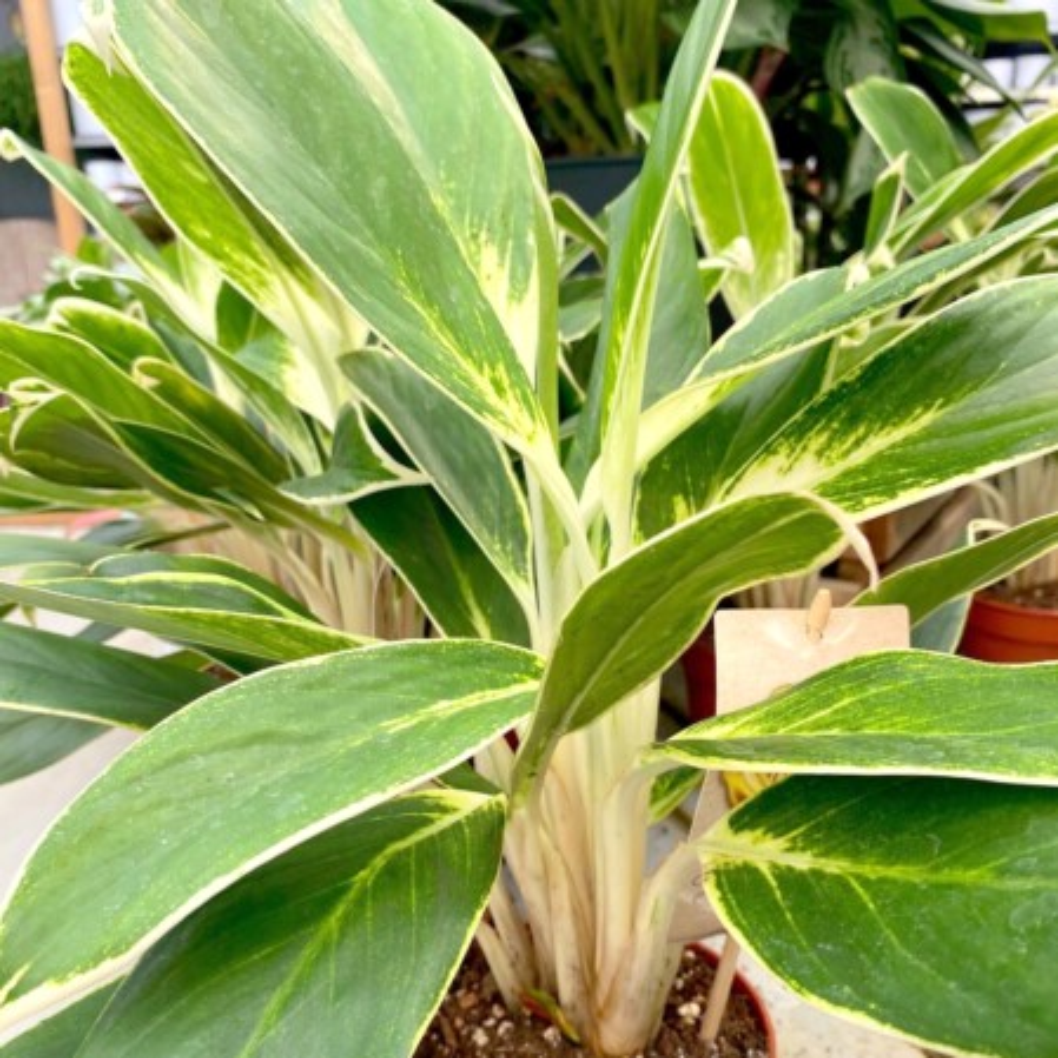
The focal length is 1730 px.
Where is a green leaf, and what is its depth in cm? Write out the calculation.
Position in the image: (220, 220)
Endpoints: (74, 45), (342, 394)
Size in pixels = sqrt((342 - 74)^2 + (394 - 45)^2) = 440 px
True size: about 18.0 cm
Distance = focal length * true size / size in pixels = 1730 * 18.0 / 440 = 70.8 cm
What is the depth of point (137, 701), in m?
0.640
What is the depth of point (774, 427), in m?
0.675
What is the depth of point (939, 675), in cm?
53.6
